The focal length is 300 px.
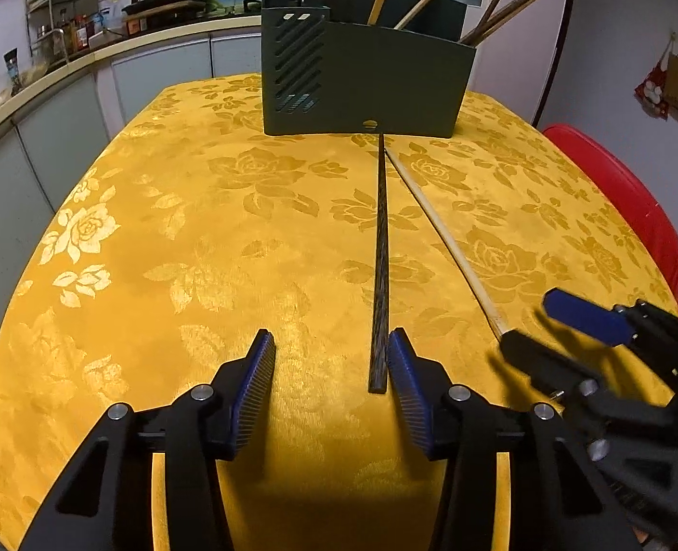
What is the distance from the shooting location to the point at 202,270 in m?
0.152

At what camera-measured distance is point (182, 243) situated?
0.162 m

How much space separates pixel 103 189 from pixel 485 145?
1.349ft

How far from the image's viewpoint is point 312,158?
234 mm

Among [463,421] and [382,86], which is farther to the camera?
[382,86]

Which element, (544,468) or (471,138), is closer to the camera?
(544,468)

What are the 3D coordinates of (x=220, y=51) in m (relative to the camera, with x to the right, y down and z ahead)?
(-0.370, -0.701, 0.677)

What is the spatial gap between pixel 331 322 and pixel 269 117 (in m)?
0.209

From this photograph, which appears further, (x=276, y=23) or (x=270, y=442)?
(x=276, y=23)

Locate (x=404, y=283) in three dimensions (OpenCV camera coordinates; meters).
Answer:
(0.036, 0.004, 0.159)

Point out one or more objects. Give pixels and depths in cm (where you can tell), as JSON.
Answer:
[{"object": "light chopstick", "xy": [449, 247], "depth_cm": 17.8}, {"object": "red chair", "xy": [632, 217]}, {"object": "dark chopstick", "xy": [378, 276], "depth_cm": 16.0}, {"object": "dark utensil holder", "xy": [381, 83], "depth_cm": 23.3}]

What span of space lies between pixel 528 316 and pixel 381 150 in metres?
0.187

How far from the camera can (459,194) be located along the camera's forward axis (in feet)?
0.728

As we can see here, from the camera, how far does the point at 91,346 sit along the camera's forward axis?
112mm

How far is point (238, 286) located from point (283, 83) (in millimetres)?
189

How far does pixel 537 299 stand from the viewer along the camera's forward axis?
0.161 metres

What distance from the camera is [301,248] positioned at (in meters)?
0.168

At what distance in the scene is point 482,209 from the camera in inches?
8.39
